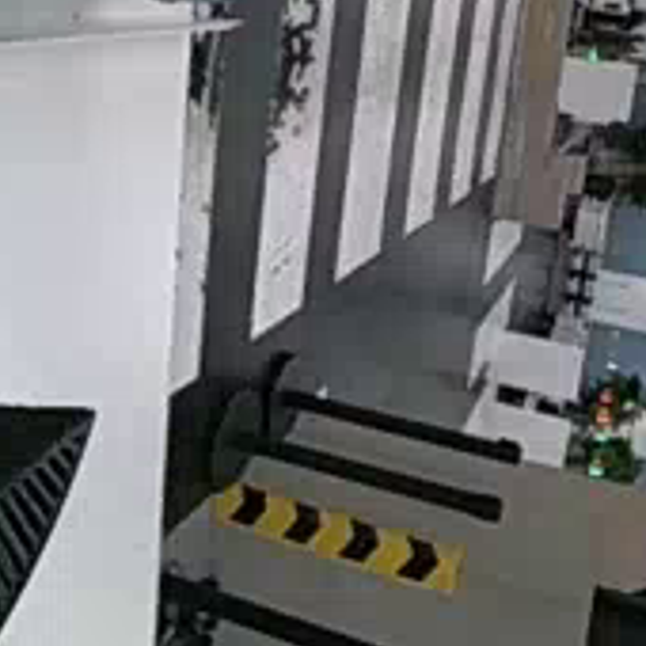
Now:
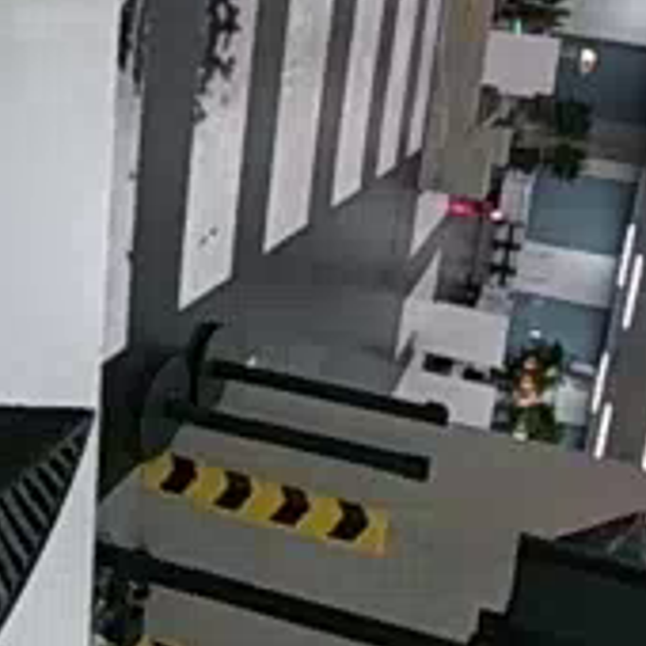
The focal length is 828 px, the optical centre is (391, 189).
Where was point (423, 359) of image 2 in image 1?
[496, 390]
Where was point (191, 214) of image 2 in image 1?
[264, 245]
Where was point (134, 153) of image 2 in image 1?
[208, 186]
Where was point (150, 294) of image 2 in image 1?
[222, 325]
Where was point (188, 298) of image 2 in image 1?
[260, 328]
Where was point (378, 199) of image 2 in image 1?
[450, 228]
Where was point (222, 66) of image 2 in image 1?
[295, 97]
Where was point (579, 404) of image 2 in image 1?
out of view
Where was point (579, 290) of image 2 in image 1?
out of view
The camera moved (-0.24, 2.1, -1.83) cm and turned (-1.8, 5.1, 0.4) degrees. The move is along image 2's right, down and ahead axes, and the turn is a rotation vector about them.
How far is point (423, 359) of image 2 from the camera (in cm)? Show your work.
Same point in image 1: (496, 390)
Lens distortion: small
With the camera's turn undone = (496, 390) rotated by (1.8, -5.1, -0.4) degrees = (423, 361)
Shift in y = 361 - 359 = 2 px, too small to triangulate
Depth ≈ 795.6 cm
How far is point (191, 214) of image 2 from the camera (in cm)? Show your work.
Same point in image 1: (264, 245)
Lens distortion: small
With the camera's turn undone = (264, 245) rotated by (1.8, -5.1, -0.4) degrees = (188, 221)
Shift in y = 221 - 214 = 7 px, too small to triangulate
Depth ≈ 263.8 cm
